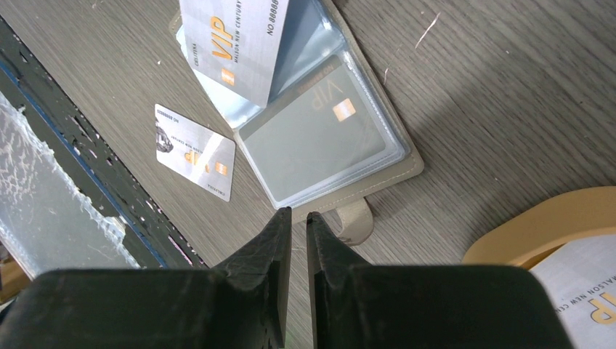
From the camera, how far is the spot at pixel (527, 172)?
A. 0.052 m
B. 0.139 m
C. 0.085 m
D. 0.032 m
B
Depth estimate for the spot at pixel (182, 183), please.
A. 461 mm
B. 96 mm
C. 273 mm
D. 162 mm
C
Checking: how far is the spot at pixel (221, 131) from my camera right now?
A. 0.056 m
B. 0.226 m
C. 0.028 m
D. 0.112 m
B
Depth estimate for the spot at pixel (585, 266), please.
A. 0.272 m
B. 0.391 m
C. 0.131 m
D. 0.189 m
C
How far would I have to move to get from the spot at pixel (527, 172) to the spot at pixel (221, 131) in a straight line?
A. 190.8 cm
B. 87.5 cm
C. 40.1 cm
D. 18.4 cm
D
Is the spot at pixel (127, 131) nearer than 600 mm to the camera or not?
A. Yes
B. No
A
